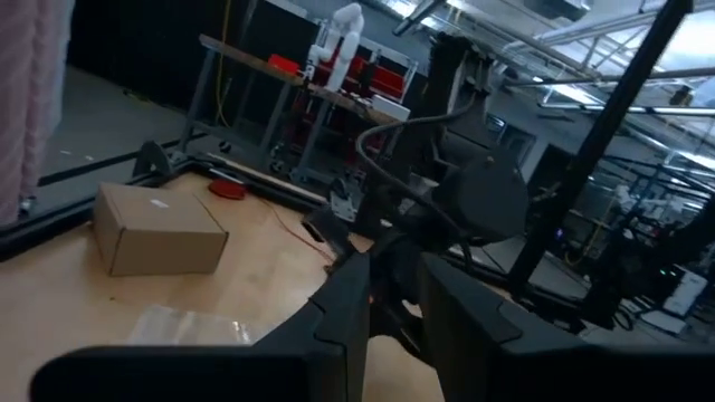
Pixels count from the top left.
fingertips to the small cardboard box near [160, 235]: 31 cm
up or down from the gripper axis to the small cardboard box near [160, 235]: down
